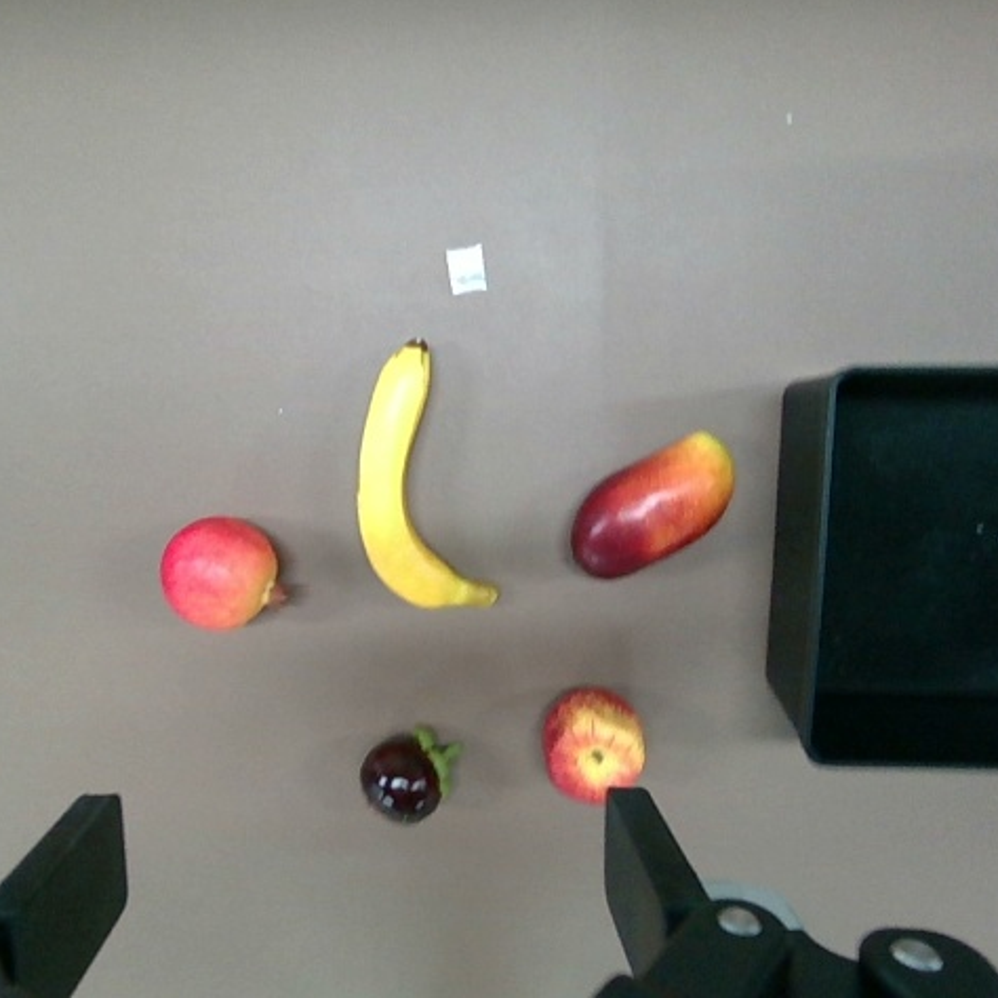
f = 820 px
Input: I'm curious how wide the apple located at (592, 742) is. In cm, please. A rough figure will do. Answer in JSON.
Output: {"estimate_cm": 7}
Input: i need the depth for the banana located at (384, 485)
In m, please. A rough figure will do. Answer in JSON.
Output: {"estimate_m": 0.55}
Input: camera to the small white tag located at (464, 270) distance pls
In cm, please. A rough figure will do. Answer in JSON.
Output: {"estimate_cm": 55}
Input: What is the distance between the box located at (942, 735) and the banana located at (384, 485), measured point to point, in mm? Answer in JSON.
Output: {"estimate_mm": 392}
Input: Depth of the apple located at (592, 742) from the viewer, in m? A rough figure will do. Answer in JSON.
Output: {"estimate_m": 0.54}
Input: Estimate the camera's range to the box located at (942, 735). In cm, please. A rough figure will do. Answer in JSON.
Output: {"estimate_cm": 51}
